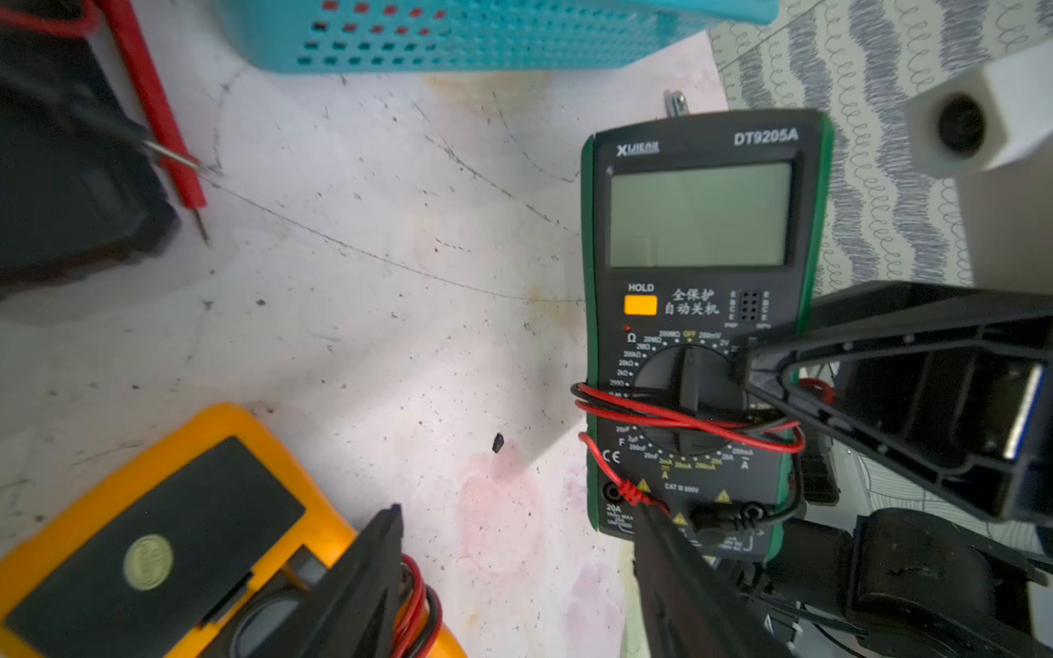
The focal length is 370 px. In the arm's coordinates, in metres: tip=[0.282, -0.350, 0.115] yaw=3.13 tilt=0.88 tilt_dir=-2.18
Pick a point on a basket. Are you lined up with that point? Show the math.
Basket: at (290, 35)
Going straight down, the gripper lands at: (400, 474)
Error right in the picture ≈ -0.066 m
Error up in the picture ≈ 0.154 m
Picture right, in the arm's axes = (cos(yaw), sin(yaw)) = (cos(3.13), sin(3.13)) = (-1.000, 0.012)
Picture up, in the arm's axes = (-sin(yaw), cos(yaw)) = (-0.012, -1.000)
Move = error right * picture right + error up * picture up = -0.066 * (-1.000, 0.012) + 0.154 * (-0.012, -1.000) = (0.064, -0.155) m
Goal = tip + move = (0.282, -0.350) + (0.064, -0.155) = (0.346, -0.505) m
Distance to move = sqrt(0.064^2 + (-0.155)^2) = 0.168 m
Lined up (within 0.02 m)? 0.168 >= 0.02, so no
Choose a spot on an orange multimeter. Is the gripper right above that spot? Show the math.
Orange multimeter: at (210, 533)
Going straight down, the gripper lands at: (400, 474)
Error right in the picture ≈ -0.067 m
Error up in the picture ≈ -0.006 m
Picture right, in the arm's axes = (cos(yaw), sin(yaw)) = (cos(3.13), sin(3.13)) = (-1.000, 0.012)
Picture up, in the arm's axes = (-sin(yaw), cos(yaw)) = (-0.012, -1.000)
Move = error right * picture right + error up * picture up = -0.067 * (-1.000, 0.012) + (-0.006) * (-0.012, -1.000) = (0.067, 0.005) m
Goal = tip + move = (0.282, -0.350) + (0.067, 0.005) = (0.349, -0.345) m
Distance to move = sqrt(0.067^2 + 0.005^2) = 0.067 m
Lined up (within 0.02 m)? 0.067 >= 0.02, so no
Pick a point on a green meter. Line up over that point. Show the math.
Green meter: at (703, 190)
Going straight down, the gripper lands at: (400, 474)
Error right in the picture ≈ 0.071 m
Error up in the picture ≈ 0.104 m
Picture right, in the arm's axes = (cos(yaw), sin(yaw)) = (cos(3.13), sin(3.13)) = (-1.000, 0.012)
Picture up, in the arm's axes = (-sin(yaw), cos(yaw)) = (-0.012, -1.000)
Move = error right * picture right + error up * picture up = 0.071 * (-1.000, 0.012) + 0.104 * (-0.012, -1.000) = (-0.072, -0.103) m
Goal = tip + move = (0.282, -0.350) + (-0.072, -0.103) = (0.210, -0.453) m
Distance to move = sqrt((-0.072)^2 + (-0.103)^2) = 0.126 m
Lined up before moving (within 0.02 m)? 0.126 >= 0.02, so no
